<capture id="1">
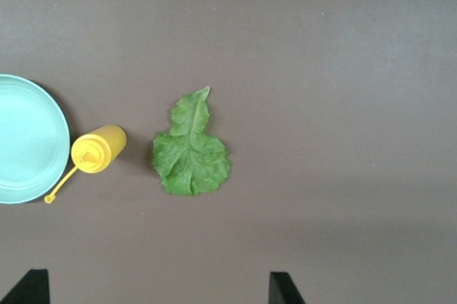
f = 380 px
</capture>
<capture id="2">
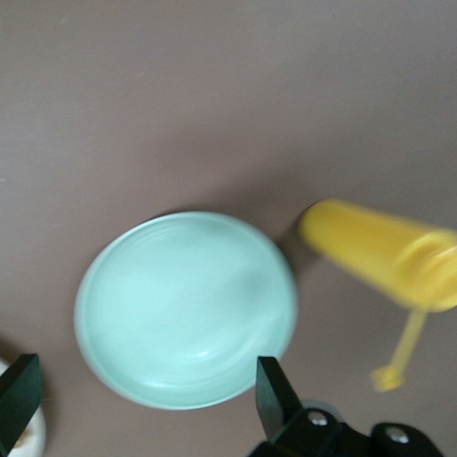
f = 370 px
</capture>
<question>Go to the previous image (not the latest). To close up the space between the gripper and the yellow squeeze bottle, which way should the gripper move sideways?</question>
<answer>left</answer>
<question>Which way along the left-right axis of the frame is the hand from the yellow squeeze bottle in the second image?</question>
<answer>left</answer>
